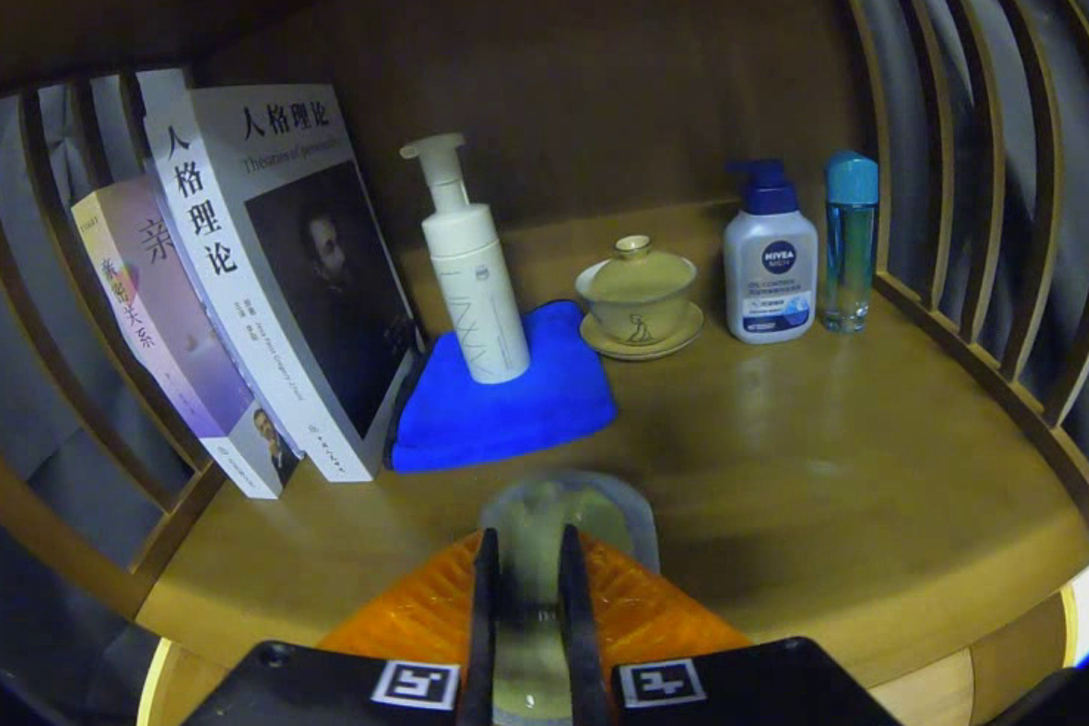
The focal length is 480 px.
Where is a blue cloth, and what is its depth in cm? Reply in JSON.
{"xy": [468, 424], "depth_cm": 26.8}
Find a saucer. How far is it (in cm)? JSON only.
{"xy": [592, 331], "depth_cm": 33.9}
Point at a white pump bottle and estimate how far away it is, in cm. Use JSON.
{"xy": [461, 235], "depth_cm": 26.5}
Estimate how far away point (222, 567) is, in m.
0.215
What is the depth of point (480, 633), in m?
0.085
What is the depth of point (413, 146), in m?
0.240
